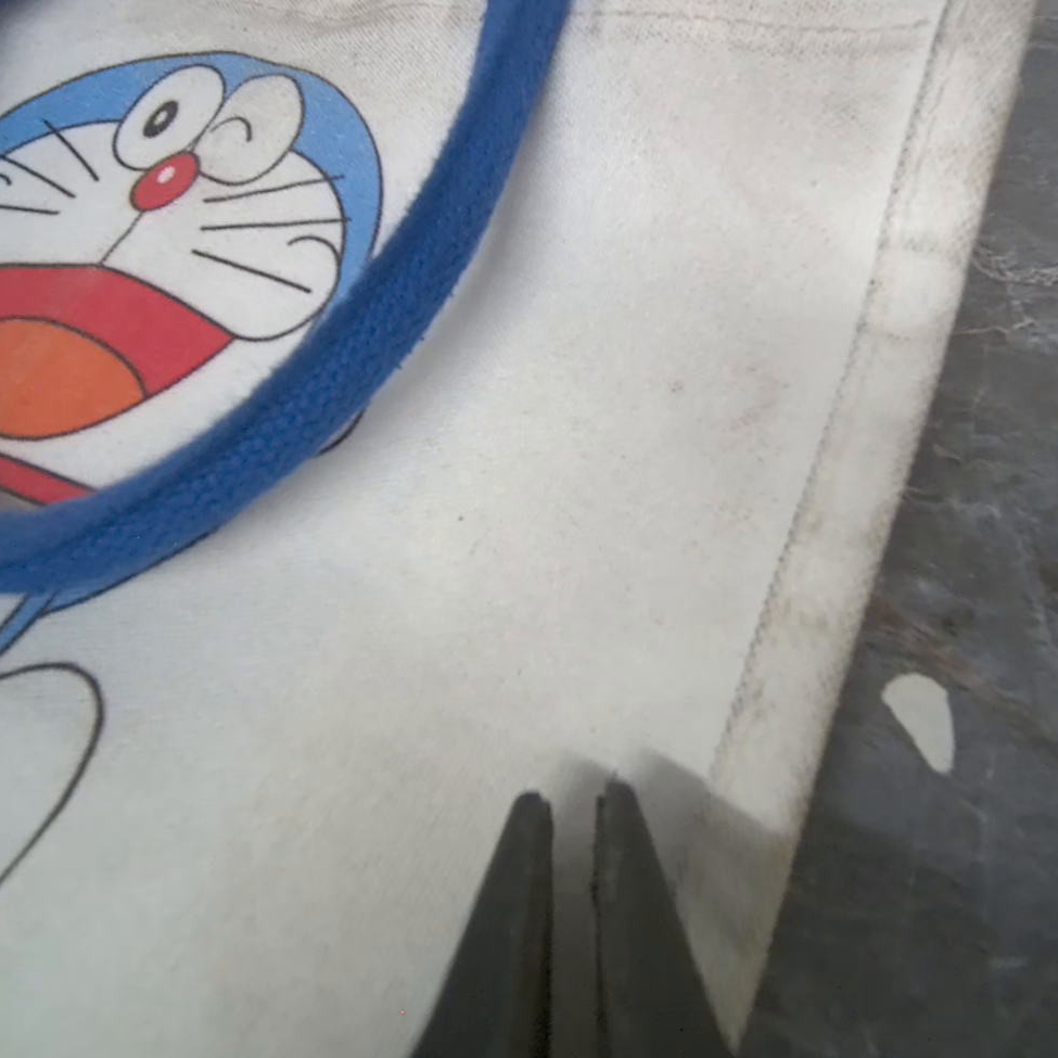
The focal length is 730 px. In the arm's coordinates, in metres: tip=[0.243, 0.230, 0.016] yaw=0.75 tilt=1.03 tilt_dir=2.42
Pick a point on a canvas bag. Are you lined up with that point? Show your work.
Canvas bag: pixel (35, 792)
Going straight down, the gripper lands at: (571, 845)
Gap right in the image ≈ -0.077 m
Gap up in the image ≈ 0.006 m
Image right, in the arm's axes = (cos(yaw), sin(yaw)) = (cos(0.75), sin(0.75)) = (0.732, 0.682)
Image up, in the arm's axes = (-sin(yaw), cos(yaw)) = (-0.682, 0.732)
Move = gap right × image right + gap up × image up = -0.077 × (0.732, 0.682) + 0.006 × (-0.682, 0.732) = (-0.060, -0.048) m
Target = tip + move = (0.243, 0.230) + (-0.060, -0.048) = (0.183, 0.182) m
Distance to move = √((-0.060)² + (-0.048)²) = 0.077 m
Lined up (within 0.02 m)? 0.077 ≥ 0.02, so no
